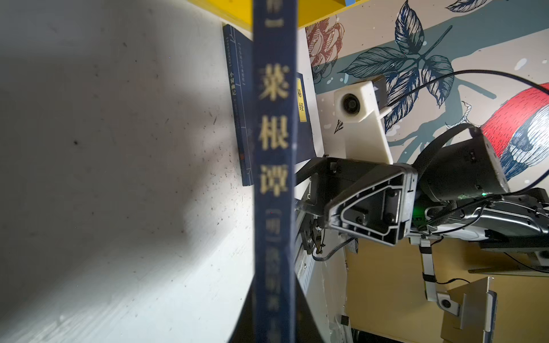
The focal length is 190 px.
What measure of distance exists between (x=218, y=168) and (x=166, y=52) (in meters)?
0.106

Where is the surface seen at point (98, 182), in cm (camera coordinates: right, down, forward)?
(-10.6, 0.8, 11.6)

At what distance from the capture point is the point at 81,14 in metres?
0.115

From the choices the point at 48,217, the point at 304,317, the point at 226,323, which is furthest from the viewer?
the point at 226,323

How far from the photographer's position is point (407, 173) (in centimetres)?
16.4

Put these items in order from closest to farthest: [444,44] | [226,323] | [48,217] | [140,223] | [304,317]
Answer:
1. [304,317]
2. [48,217]
3. [140,223]
4. [226,323]
5. [444,44]

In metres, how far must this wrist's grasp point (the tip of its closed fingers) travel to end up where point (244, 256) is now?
0.156

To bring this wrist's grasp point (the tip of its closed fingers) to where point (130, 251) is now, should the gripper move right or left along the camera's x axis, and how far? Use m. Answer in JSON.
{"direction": "left", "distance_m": 0.095}

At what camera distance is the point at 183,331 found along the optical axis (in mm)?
158

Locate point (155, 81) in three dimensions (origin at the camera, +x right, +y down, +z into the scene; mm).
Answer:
(-93, -64, 152)

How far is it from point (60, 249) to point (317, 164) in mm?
205

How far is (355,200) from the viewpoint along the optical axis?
5.87 inches

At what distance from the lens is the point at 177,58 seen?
17.1 centimetres

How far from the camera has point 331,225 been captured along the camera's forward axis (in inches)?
5.62

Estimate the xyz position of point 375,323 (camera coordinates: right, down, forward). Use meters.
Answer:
(0.549, 0.785, 1.037)

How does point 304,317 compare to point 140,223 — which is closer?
point 304,317

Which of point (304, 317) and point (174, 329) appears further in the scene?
point (174, 329)

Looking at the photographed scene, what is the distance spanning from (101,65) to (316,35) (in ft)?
2.159

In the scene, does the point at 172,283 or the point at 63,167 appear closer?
the point at 63,167

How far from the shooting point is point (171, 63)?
6.52 inches

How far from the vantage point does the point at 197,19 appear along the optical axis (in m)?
0.197

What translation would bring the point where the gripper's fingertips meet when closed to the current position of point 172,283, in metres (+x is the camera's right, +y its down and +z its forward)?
(-0.079, 0.035, 0.059)

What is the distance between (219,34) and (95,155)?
0.603ft

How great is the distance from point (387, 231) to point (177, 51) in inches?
9.22

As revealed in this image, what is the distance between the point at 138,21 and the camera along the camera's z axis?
14.3 centimetres

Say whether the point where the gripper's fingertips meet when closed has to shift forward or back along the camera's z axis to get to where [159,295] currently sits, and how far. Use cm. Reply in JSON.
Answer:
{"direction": "forward", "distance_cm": 4.9}

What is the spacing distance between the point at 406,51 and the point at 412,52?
17 millimetres
